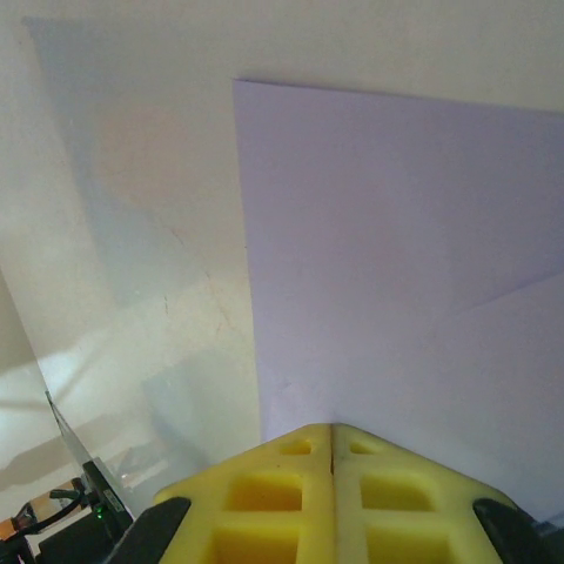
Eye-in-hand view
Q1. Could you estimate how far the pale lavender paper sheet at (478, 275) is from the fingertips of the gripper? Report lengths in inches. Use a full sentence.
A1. The pale lavender paper sheet lies roughly 2.1 inches from the fingertips.

